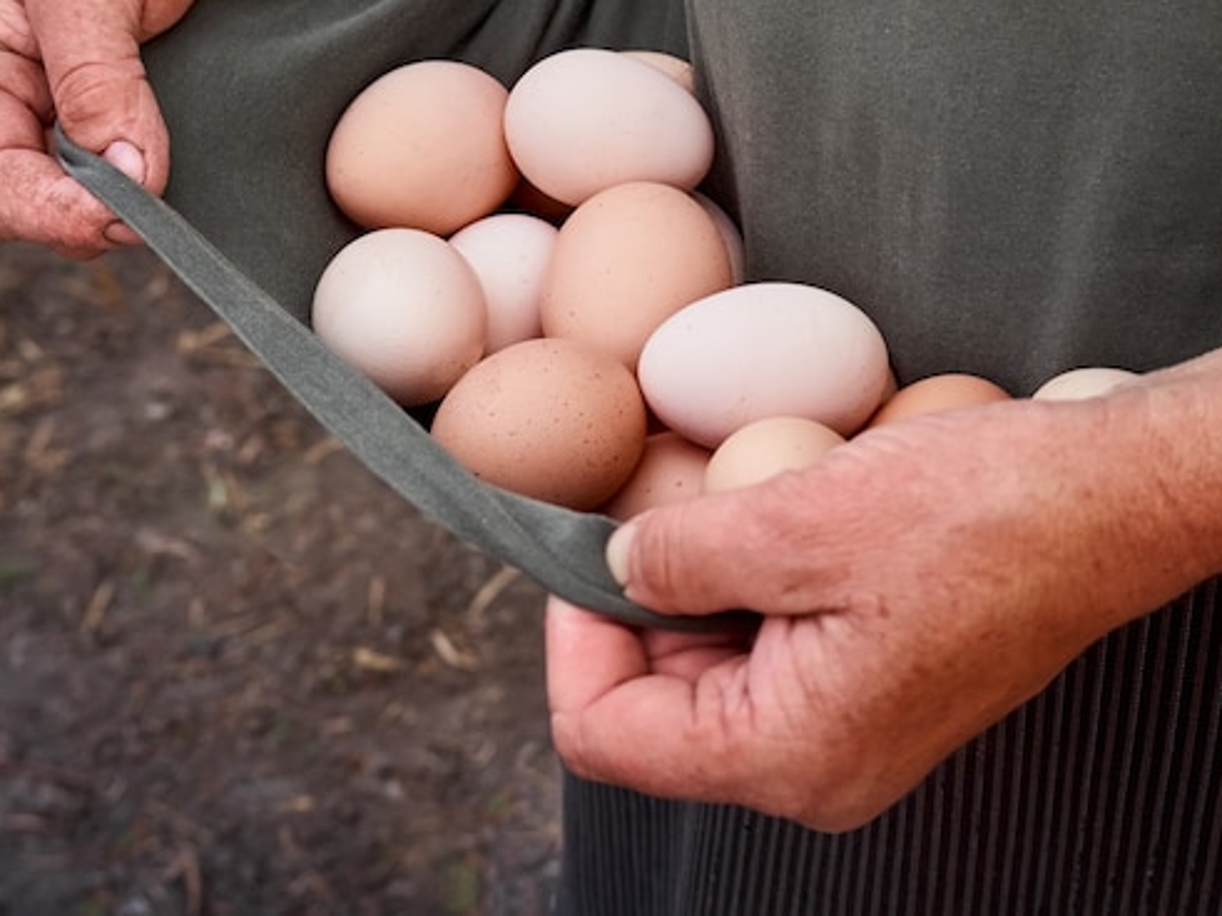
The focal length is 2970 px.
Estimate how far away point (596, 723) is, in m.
0.628
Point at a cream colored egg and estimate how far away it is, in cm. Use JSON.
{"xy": [765, 362], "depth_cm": 69.6}
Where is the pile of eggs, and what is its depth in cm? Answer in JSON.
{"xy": [588, 287], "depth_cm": 72.6}
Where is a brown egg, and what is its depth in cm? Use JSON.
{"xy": [546, 421], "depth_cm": 68.0}
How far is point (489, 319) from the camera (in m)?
0.745
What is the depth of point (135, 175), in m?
0.692
